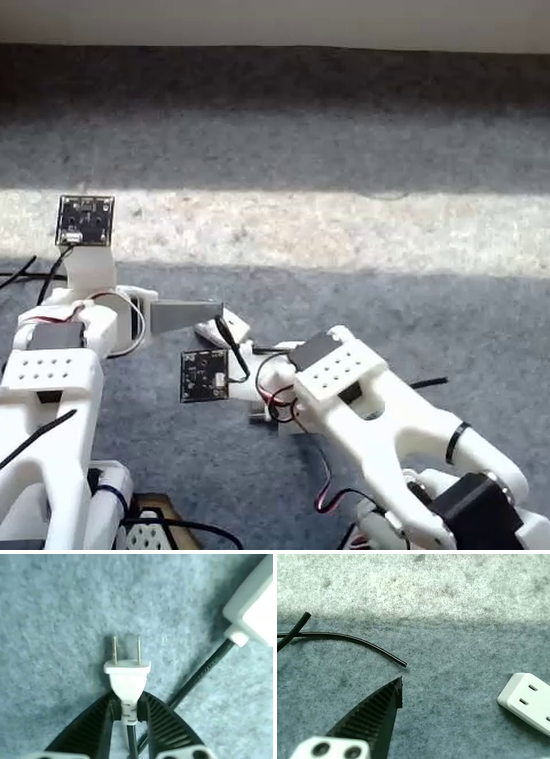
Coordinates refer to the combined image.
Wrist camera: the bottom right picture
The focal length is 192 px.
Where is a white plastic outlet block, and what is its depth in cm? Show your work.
Pixel: (525, 698)
Endpoints: (522, 719), (545, 683)
Apparent span = √((545 - 522)² + (719 - 683)²) = 43 px
Physical span ≈ 3.0 cm
Distance = focal length · physical span / apparent span = 192 · 3.0 / 43 = 13.4 cm
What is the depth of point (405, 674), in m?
0.16
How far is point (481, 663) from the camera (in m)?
0.16
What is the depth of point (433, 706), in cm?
15.4
